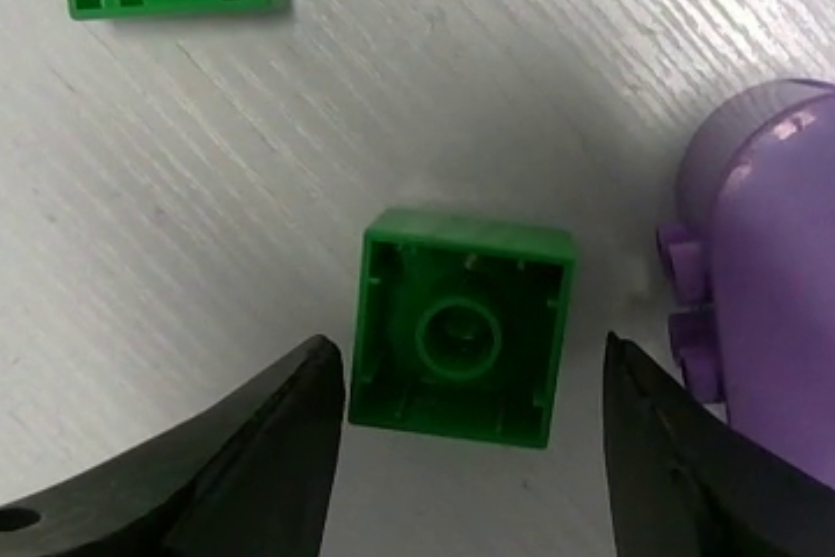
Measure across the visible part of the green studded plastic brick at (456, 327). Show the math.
Physical size ≈ 3.1 cm
Endpoints: (359, 314), (561, 341)
Size in pixels = √((561 - 359)² + (341 - 314)²) = 204 px
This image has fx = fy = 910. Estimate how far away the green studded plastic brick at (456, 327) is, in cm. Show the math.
Depth = focal length × physical size / size in pixels = 910 × 3.1 / 204 = 13.8 cm
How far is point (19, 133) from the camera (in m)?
0.157
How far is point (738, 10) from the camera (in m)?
0.147
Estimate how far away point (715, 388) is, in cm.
13.2
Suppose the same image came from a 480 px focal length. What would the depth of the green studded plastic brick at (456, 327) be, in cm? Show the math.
Depth = focal length × physical size / size in pixels = 480 × 3.1 / 204 = 7.3 cm
